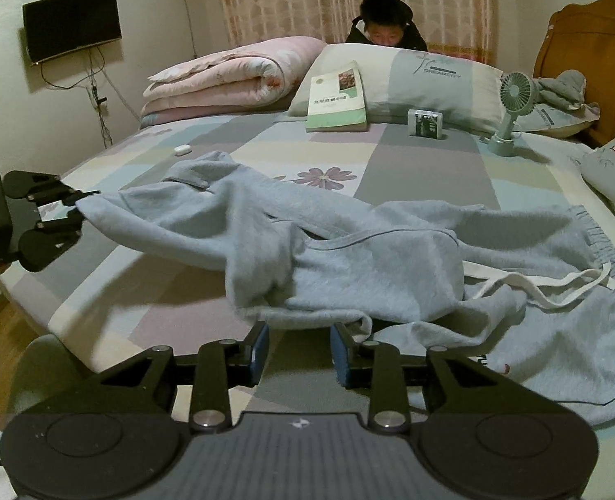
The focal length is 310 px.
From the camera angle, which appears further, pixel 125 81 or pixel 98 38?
pixel 125 81

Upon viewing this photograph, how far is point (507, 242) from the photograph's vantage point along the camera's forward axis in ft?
0.973

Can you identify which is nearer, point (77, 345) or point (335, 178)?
point (77, 345)

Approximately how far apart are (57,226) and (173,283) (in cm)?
16.4

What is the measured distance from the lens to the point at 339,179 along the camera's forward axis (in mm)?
535

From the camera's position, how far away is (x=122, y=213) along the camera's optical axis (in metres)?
0.297

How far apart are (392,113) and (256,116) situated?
1.658 feet

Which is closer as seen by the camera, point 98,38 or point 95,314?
point 95,314

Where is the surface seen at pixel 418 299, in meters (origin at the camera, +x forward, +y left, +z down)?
(0.227, -0.087, 0.038)

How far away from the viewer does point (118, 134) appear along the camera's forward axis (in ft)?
5.605

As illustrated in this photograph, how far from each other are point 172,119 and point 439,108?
3.841ft

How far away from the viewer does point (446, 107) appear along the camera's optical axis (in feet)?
2.247

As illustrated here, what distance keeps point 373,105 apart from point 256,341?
0.822 m

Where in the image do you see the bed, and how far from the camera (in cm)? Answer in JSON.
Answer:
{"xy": [430, 170], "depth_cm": 52.8}

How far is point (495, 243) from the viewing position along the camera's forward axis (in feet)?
0.985

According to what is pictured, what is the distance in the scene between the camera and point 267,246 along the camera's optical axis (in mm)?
265

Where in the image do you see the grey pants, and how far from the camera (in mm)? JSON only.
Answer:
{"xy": [352, 256], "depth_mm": 279}

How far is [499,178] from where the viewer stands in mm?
487

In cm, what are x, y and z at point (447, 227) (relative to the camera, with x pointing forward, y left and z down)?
(31.4, -15.5, -2.6)
